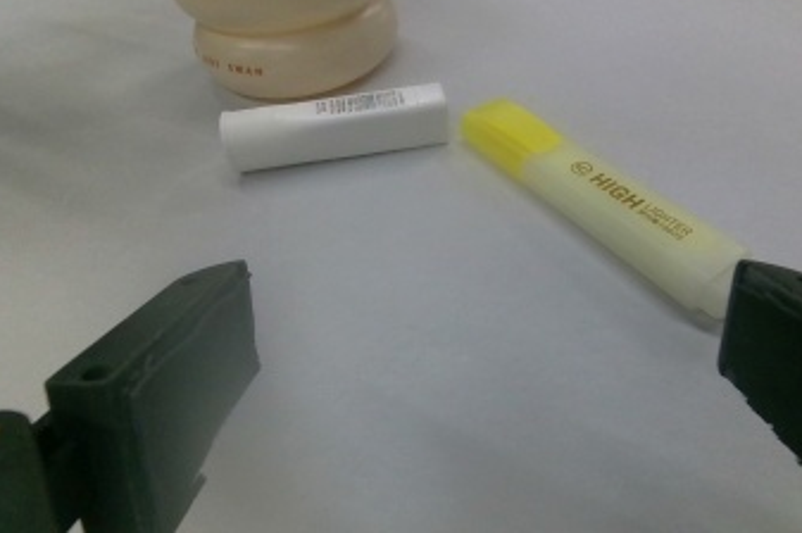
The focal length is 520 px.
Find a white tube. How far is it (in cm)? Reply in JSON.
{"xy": [334, 124], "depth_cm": 19.8}
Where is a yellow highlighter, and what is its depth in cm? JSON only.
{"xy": [600, 208], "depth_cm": 16.4}
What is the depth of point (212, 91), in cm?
26.2
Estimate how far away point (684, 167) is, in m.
0.193
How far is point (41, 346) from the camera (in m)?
0.157
